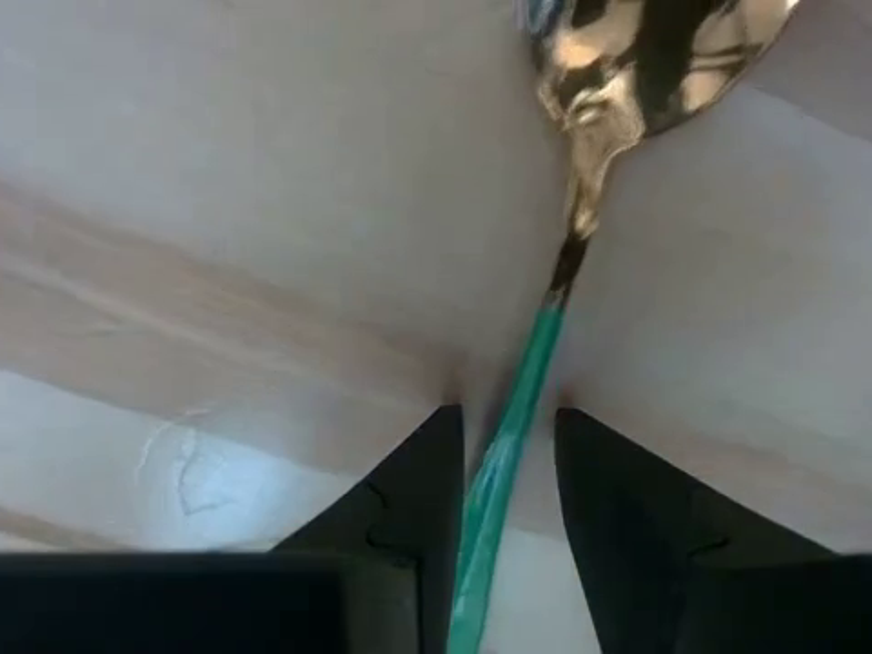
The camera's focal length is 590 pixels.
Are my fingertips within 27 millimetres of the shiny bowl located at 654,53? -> no
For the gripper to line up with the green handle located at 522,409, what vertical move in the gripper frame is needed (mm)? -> up 8
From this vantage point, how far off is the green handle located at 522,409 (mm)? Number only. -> 101
